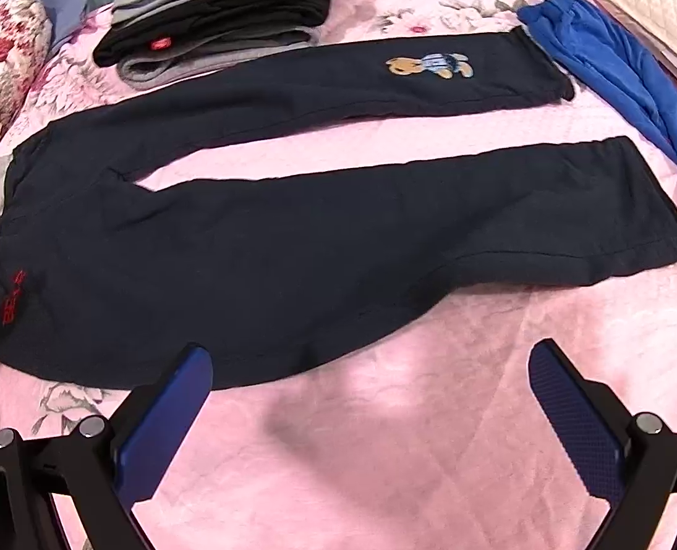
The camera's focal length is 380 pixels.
The camera is separated from the spot at pixel (432, 186) by 9.8 inches.
The picture puts the spot at pixel (301, 391) at a depth of 7.6 inches.
Seen from the camera, the spot at pixel (437, 55) lies at a depth of 12.7 inches.
When the spot at pixel (643, 246) and the spot at pixel (566, 54) are compared by distance to the camera, the closer is the spot at pixel (643, 246).
The spot at pixel (97, 28) sits 18.8 inches from the camera.
From the lens, the spot at pixel (603, 265) is about 7.6 inches away.
Measured point to point, the spot at pixel (97, 28) and the spot at pixel (603, 265) are 31.5 inches apart.
Measured point to point, the spot at pixel (432, 186) and the spot at pixel (643, 246) are 6.1 inches apart.
